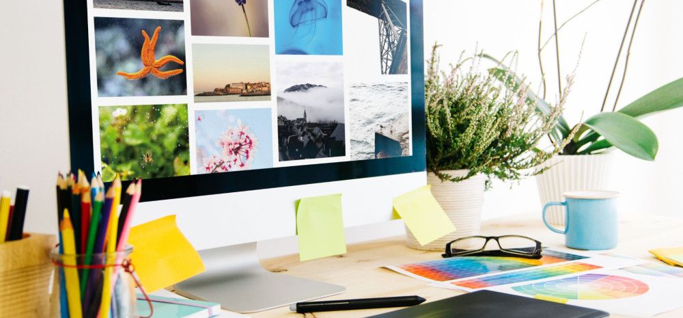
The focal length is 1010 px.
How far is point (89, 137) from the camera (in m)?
1.039
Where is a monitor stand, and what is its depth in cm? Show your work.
Pixel: (248, 282)
Endpoints: (175, 284), (343, 291)
Span in the image = √((343 − 175)² + (291 − 284)²) = 168 px
Actual span ≈ 20.3 cm
Distance = focal length × actual span ÷ span in the image = 1010 × 20.3 ÷ 168 = 122.0 cm
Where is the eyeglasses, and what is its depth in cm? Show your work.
Pixel: (503, 245)
Endpoints: (446, 247), (541, 248)
Span in the image = √((541 − 446)² + (248 − 247)²) = 95 px
Actual span ≈ 13.6 cm
Distance = focal length × actual span ÷ span in the image = 1010 × 13.6 ÷ 95 = 144.6 cm
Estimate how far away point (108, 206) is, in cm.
93.4
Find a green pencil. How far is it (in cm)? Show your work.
Pixel: (91, 239)
Endpoints: (80, 297), (100, 192)
Span in the image = √((100 − 80)² + (297 − 192)²) = 107 px
Actual span ≈ 10.0 cm
Distance = focal length × actual span ÷ span in the image = 1010 × 10.0 ÷ 107 = 94.4 cm
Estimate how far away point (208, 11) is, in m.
1.113
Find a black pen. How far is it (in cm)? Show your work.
Pixel: (356, 304)
Endpoints: (289, 308), (425, 299)
Span in the image = √((425 − 289)² + (308 − 299)²) = 136 px
Actual span ≈ 15.1 cm
Distance = focal length × actual span ÷ span in the image = 1010 × 15.1 ÷ 136 = 112.1 cm
